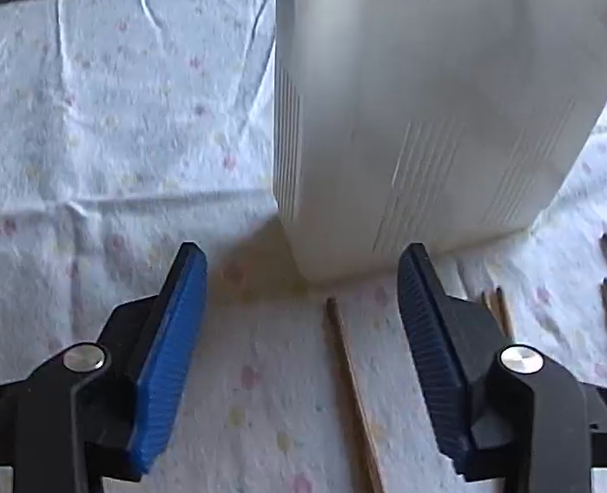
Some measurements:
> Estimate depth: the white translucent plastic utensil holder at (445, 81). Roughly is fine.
0.16 metres.
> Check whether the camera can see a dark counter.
No.
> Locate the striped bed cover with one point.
Not found.
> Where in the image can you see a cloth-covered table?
(62, 150)
